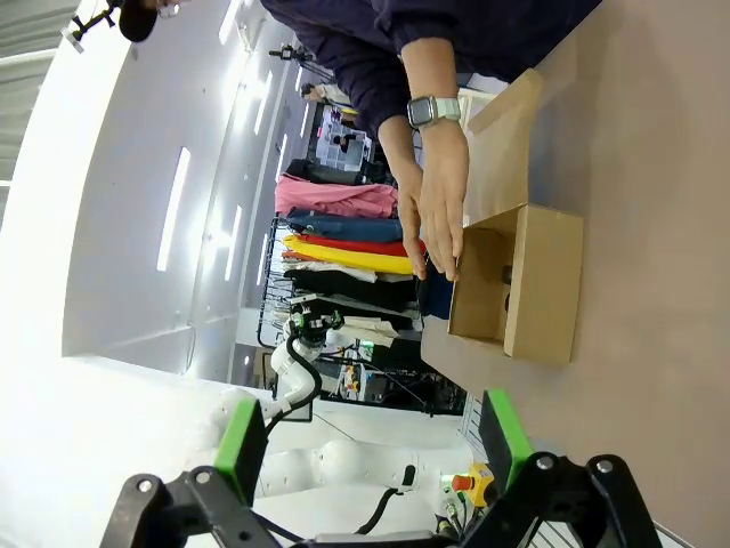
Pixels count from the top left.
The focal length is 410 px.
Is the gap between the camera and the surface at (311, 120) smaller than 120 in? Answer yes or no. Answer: no
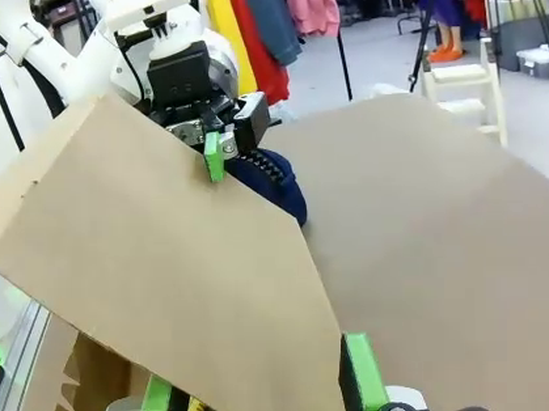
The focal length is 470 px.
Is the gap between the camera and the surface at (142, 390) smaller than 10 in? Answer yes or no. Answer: no
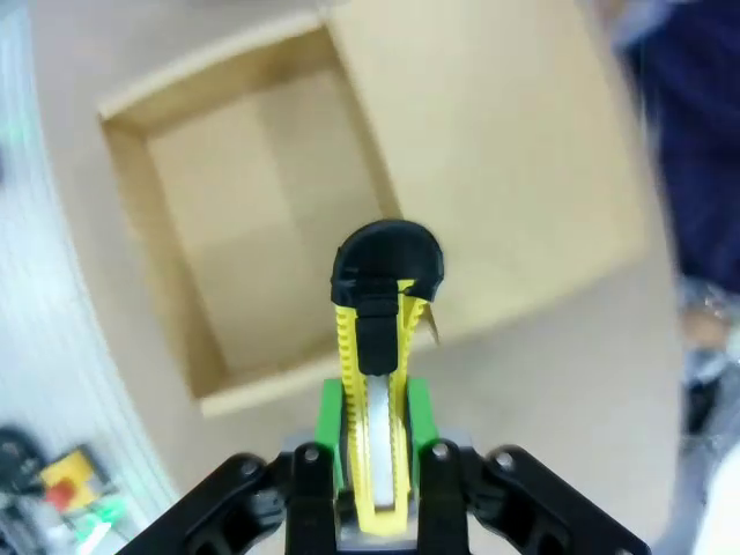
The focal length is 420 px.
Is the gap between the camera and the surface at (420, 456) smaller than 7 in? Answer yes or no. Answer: yes
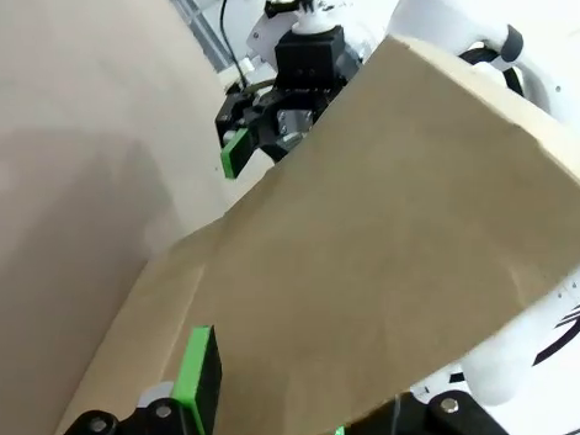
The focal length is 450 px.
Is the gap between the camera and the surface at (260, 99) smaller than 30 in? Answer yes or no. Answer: yes
